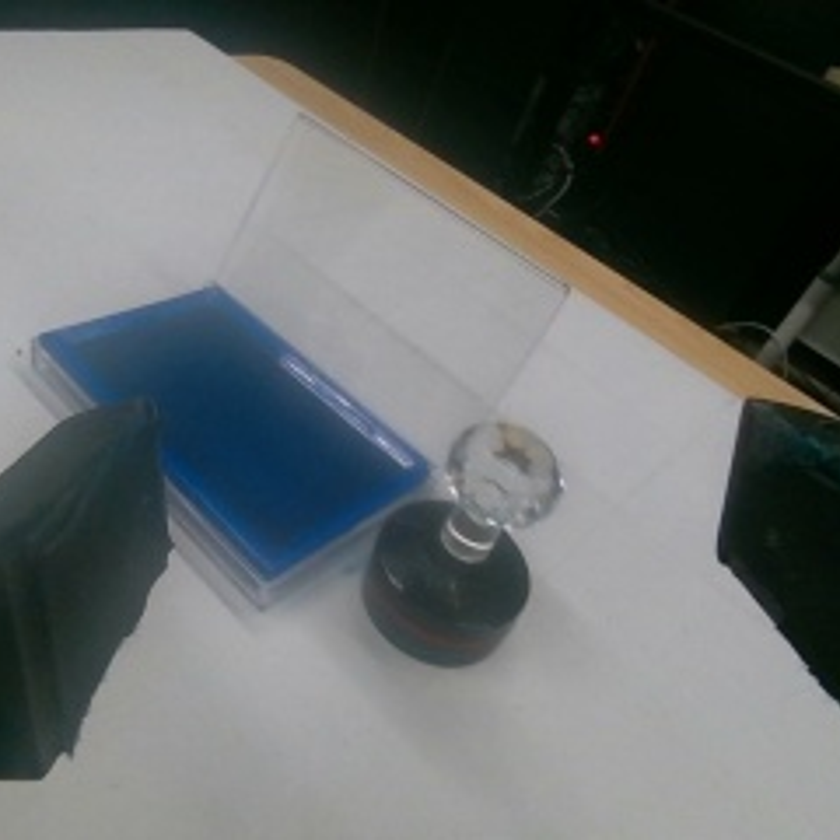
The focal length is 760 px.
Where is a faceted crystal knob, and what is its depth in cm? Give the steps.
Pixel: (505, 481)
Opposite edges: (459, 440), (517, 527)
Size in the image = sqrt((517 - 459)^2 + (527 - 440)^2) = 105 px
Actual size ≈ 3.0 cm
Depth = focal length * actual size / size in the image = 760 * 3.0 / 105 = 21.7 cm
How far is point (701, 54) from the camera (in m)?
1.031
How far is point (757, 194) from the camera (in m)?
1.669
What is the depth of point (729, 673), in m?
0.274
